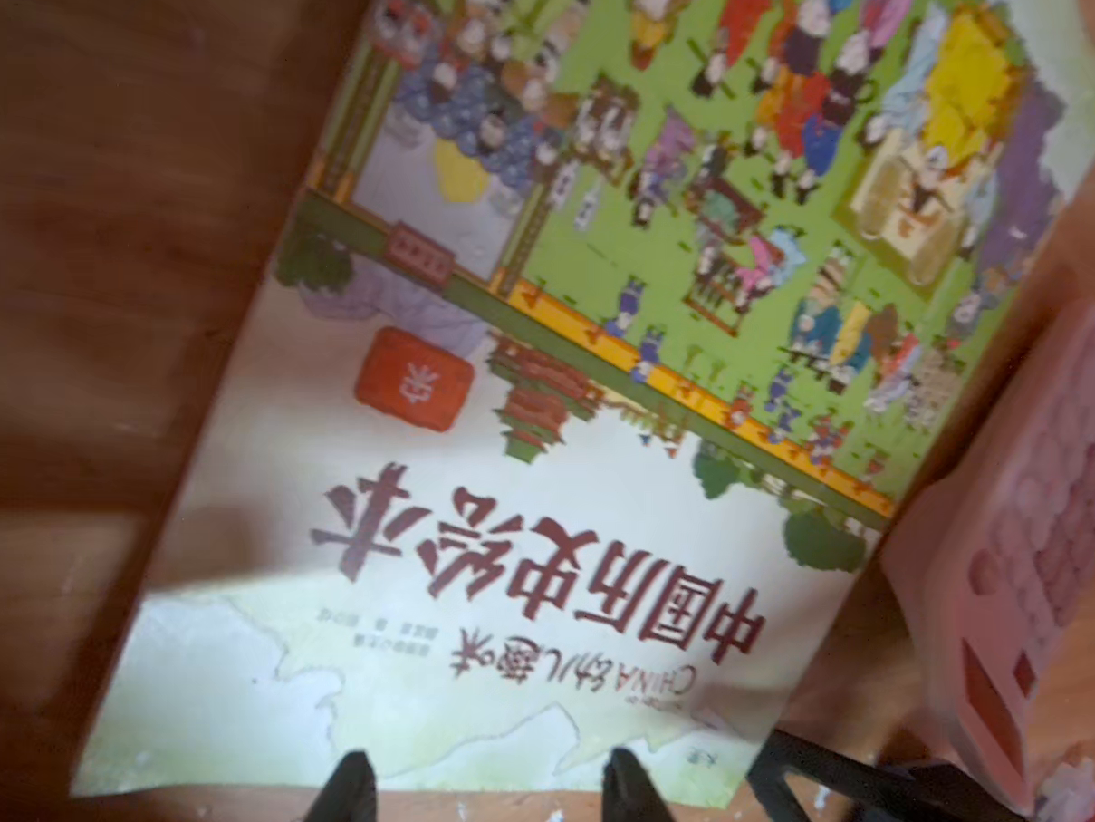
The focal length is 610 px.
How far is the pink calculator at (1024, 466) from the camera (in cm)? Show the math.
Actual size ≈ 13.9 cm
Opposite edges: (940, 730), (1077, 303)
Apparent size = √((1077 − 940)² + (730 − 303)²) = 448 px
Depth = focal length × actual size ÷ apparent size = 610 × 13.9 ÷ 448 = 18.9 cm
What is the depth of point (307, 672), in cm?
12.3
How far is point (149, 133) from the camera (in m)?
0.088
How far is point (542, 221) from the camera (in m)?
0.114
